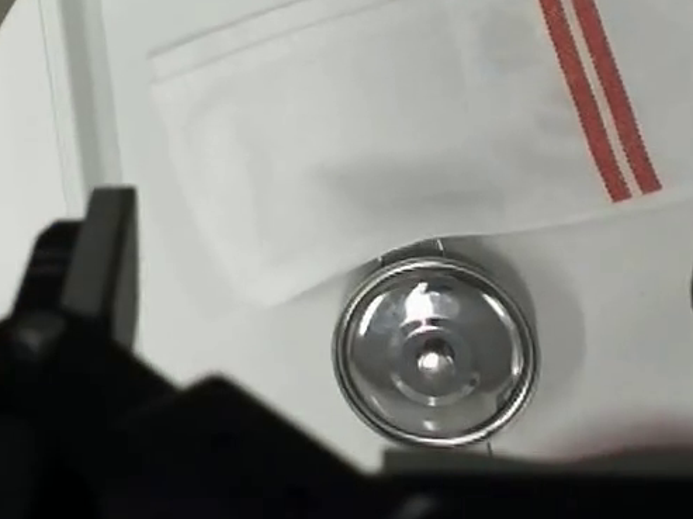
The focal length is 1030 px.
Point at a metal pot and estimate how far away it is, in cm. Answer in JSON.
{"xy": [433, 345], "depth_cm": 50.6}
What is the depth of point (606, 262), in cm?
51.5
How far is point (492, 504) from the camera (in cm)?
9.3
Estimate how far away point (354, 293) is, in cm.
51.8
